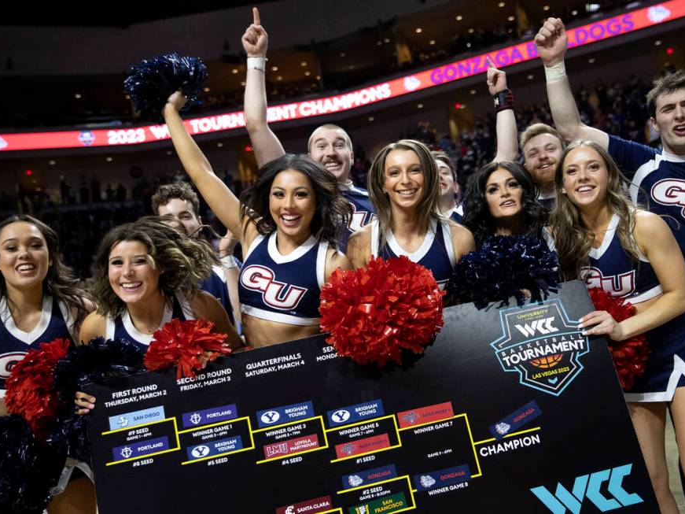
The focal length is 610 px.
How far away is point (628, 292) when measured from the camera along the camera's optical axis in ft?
7.68

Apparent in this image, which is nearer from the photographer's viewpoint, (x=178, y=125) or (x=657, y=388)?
(x=657, y=388)

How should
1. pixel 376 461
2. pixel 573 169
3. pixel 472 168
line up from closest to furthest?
pixel 376 461, pixel 573 169, pixel 472 168

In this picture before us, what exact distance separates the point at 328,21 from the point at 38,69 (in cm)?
1032

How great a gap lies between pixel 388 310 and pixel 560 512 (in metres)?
0.86

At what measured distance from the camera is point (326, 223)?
256cm

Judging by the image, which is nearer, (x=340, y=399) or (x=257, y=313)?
(x=340, y=399)

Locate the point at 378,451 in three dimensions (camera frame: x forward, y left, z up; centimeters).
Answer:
(204, -12, -65)

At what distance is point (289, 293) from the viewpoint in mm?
2432

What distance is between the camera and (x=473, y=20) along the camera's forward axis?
2096cm

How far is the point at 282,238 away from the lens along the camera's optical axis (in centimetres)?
254

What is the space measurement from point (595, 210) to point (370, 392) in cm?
117

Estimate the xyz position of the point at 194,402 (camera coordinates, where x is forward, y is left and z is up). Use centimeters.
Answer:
(208, 50, -49)

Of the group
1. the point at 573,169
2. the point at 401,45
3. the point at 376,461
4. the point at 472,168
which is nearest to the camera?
the point at 376,461

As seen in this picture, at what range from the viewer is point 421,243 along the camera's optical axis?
96.8 inches

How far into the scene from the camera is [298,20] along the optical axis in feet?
72.9

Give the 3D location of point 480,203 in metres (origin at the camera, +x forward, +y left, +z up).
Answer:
(2.62, -0.59, 0.23)

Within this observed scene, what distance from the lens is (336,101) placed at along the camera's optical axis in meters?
19.4

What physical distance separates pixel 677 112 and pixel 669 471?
2287 millimetres

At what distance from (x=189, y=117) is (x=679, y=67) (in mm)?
14732

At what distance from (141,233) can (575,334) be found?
1716 mm

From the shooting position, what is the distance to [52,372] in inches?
84.4

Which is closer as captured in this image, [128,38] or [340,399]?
[340,399]
